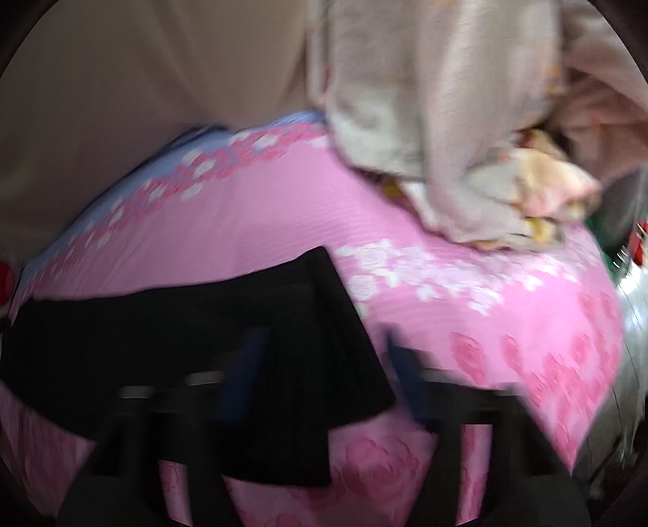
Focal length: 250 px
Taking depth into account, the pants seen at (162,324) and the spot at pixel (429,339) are 18 centimetres apart.
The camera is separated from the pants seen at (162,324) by 15 centimetres.
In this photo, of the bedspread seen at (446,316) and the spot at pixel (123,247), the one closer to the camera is the bedspread seen at (446,316).
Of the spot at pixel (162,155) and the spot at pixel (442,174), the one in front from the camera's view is the spot at pixel (442,174).
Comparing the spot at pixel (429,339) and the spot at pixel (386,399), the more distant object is the spot at pixel (429,339).
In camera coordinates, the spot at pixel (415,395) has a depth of 7 centimetres.
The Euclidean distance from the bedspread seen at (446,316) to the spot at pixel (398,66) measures 20 centimetres.
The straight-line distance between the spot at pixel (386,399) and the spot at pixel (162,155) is 53 centimetres.
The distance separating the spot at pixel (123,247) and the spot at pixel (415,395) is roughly 37 centimetres.
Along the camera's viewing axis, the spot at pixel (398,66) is 16 centimetres out.
